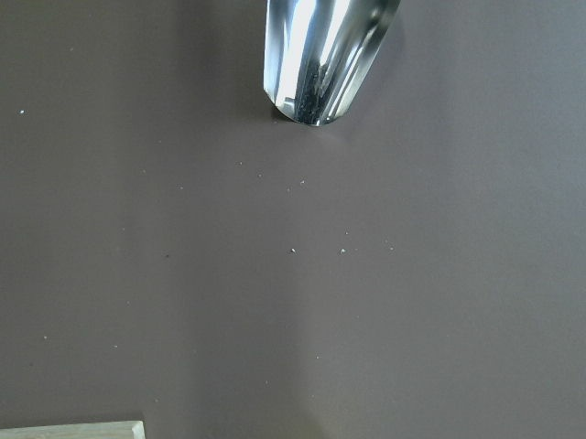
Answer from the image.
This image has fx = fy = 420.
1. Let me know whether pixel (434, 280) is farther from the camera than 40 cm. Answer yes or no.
no
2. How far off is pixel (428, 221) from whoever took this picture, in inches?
13.0 in
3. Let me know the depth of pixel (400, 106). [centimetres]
33.4 cm
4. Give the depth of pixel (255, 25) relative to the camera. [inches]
13.8 in
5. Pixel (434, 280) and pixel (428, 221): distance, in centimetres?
4.6 cm
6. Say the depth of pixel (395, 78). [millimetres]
335 mm
